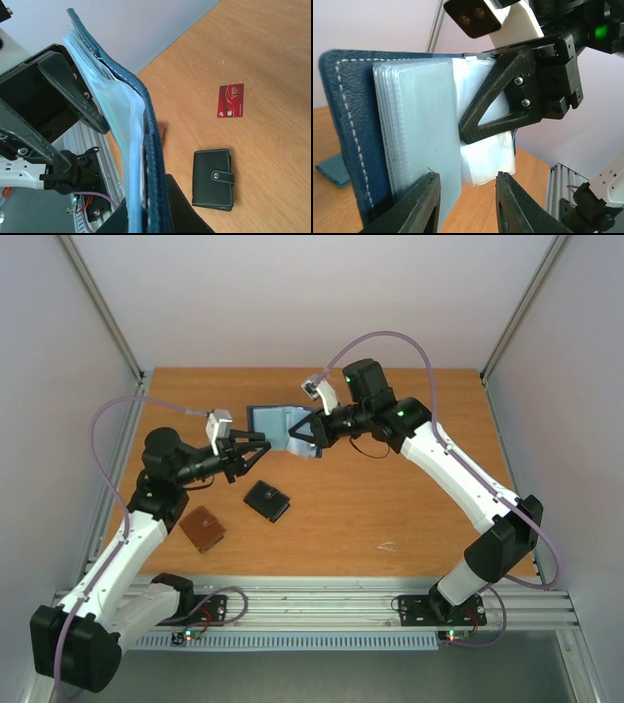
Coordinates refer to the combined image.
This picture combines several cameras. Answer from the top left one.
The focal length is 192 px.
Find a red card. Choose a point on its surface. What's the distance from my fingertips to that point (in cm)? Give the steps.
Where the fingertips would meet: pixel (155, 182), depth ≈ 9.5 cm
Red card: pixel (230, 100), depth ≈ 42.8 cm
Forward = object depth − fingertip depth = 42.8 − 9.5 = 33.3 cm
Right of the fingertips ≈ 17.1 cm
Down from the fingertips ≈ -6.6 cm
Straight-line distance = √(forward² + right² + down²) = √(33.3² + 17.1² + (-6.6)²) = 38.0 cm
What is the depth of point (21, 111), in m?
0.154
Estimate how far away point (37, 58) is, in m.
0.156
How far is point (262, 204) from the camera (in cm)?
31.5
